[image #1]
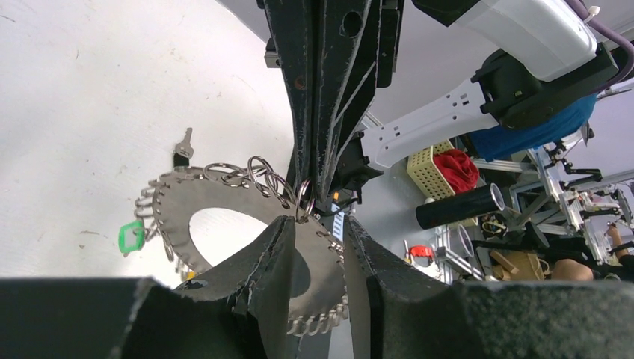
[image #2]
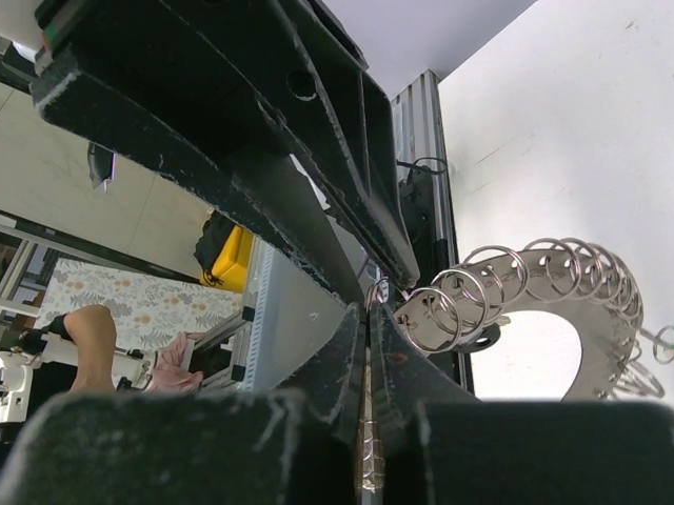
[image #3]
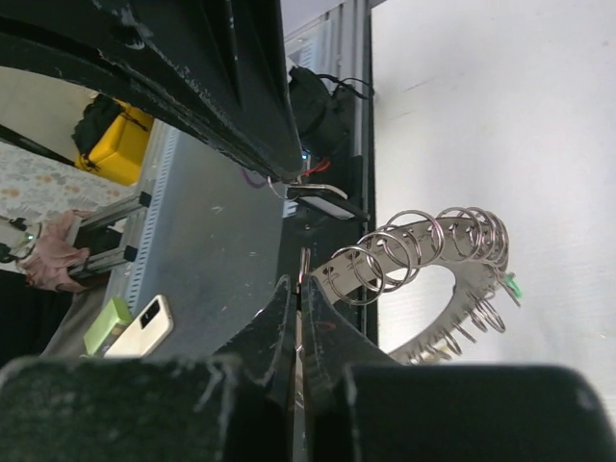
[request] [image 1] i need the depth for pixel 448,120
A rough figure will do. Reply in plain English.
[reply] Looks like 0.47 metres.
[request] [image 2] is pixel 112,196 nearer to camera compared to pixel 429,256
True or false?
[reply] False
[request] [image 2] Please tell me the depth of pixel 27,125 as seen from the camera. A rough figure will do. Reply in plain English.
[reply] Somewhere near 2.48 metres.
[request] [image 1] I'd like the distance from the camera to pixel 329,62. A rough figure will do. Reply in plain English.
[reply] I'd estimate 0.14 metres.
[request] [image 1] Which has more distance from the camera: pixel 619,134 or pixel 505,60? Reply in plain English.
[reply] Pixel 619,134 is further away.
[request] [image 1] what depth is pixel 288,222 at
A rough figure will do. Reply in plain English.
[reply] Pixel 288,222 sits about 0.13 metres away.
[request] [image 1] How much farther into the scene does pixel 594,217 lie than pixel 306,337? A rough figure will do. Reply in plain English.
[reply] Pixel 594,217 sits 2.52 metres further back.
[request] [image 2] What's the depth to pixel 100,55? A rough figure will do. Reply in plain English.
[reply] Somewhere near 0.12 metres.
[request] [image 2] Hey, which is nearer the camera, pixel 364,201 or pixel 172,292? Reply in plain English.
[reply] Pixel 364,201 is nearer.
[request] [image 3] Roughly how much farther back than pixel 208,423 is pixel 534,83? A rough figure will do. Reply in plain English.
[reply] Close to 0.43 metres.
